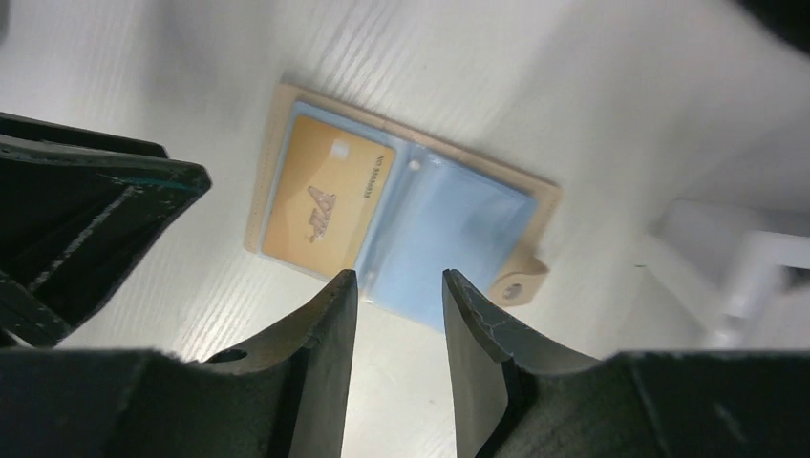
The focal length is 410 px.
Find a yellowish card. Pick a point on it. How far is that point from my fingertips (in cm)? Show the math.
Where the fingertips would meet: pixel (398, 277), depth ≈ 15.0 cm
Yellowish card: pixel (332, 178), depth ≈ 22.2 cm
Ahead = object depth - fingertip depth = 22.2 - 15.0 = 7.2 cm
Right of the fingertips ≈ -3.6 cm
Down from the fingertips ≈ -4.5 cm
Straight-line distance = sqrt(ahead^2 + right^2 + down^2) = sqrt(7.2^2 + (-3.6)^2 + (-4.5)^2) = 9.2 cm
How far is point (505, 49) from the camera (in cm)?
19.6
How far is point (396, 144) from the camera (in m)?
0.218
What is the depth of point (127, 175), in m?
0.151
